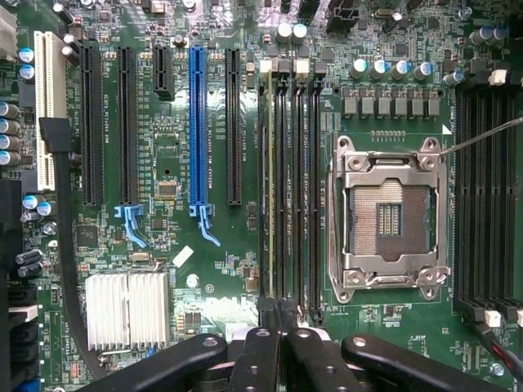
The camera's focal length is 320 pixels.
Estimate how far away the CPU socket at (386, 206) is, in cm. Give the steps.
Actual span ≈ 8.4 cm
Endpoints: (385, 151), (389, 288)
Span in the image = √((389 − 385)² + (288 − 151)²) = 137 px
Distance = focal length × actual span ÷ span in the image = 320 × 8.4 ÷ 137 = 19.6 cm
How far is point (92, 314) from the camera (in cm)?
17.9
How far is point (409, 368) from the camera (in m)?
0.087
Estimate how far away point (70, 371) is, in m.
0.191
